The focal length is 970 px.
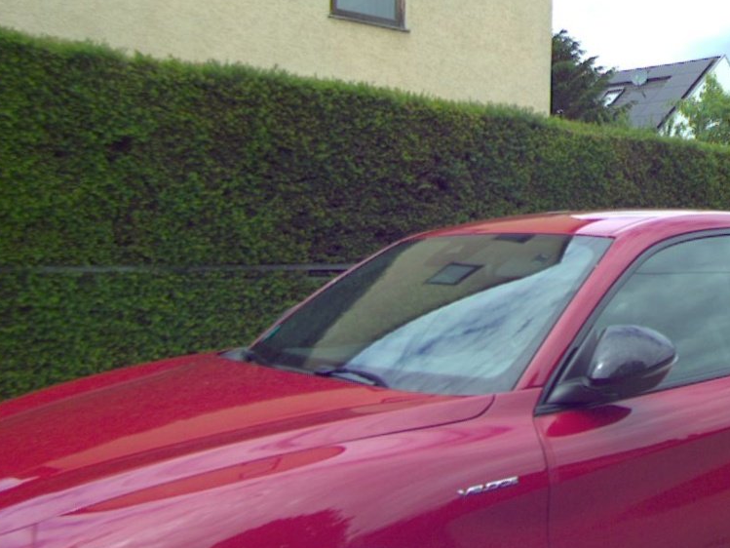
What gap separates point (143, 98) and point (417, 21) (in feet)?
29.0

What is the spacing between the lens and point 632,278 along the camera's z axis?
9.05 ft

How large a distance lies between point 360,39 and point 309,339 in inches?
403

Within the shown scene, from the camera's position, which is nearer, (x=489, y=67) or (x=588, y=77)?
(x=489, y=67)

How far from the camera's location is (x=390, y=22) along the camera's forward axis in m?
13.7

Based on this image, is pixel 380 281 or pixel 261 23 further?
pixel 261 23

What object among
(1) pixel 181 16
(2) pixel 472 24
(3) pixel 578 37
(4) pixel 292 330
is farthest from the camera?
(3) pixel 578 37

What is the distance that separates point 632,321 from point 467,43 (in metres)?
11.2

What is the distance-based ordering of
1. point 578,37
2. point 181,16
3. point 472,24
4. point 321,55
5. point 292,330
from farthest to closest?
point 578,37 > point 472,24 > point 321,55 > point 181,16 > point 292,330

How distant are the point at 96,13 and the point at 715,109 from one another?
41.1 ft

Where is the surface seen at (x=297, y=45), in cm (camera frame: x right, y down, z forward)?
(-86, -294, 1307)

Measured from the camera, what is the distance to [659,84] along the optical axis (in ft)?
145

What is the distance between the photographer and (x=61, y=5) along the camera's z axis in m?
11.7

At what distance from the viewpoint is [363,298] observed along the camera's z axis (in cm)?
385

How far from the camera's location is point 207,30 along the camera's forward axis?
493 inches

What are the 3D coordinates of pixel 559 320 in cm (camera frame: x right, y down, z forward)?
(80, 18, 390)

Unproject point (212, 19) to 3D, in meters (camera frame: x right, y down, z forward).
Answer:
(-1.88, -3.11, 12.57)

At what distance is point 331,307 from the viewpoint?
3.80 metres

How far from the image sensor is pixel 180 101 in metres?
5.82

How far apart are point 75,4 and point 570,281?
1033 cm

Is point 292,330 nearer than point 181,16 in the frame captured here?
Yes

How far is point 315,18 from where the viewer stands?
1319 cm

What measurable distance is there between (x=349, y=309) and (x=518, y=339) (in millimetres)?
836
